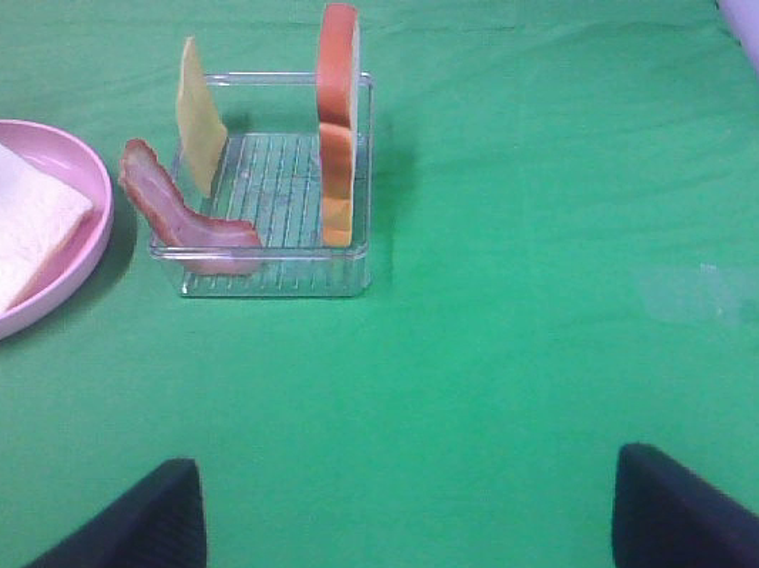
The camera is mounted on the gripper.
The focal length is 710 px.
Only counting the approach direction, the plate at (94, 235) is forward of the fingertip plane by 0.349 metres.
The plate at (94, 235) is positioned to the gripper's left.
